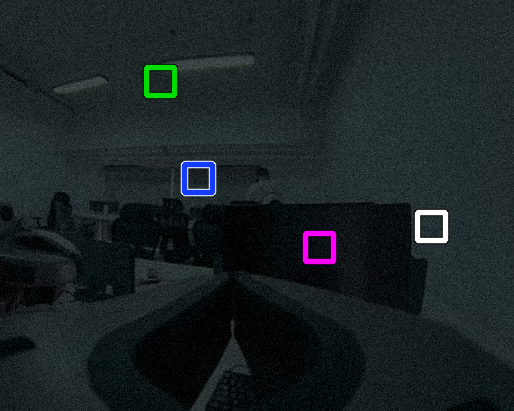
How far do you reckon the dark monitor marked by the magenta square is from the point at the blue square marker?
3.71 metres.

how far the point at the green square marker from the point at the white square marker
4.34 metres.

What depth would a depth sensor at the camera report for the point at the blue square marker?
4.12 metres.

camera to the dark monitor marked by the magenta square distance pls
0.71 metres.

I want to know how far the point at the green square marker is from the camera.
3.46 metres.

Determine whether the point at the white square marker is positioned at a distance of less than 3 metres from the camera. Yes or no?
Yes.

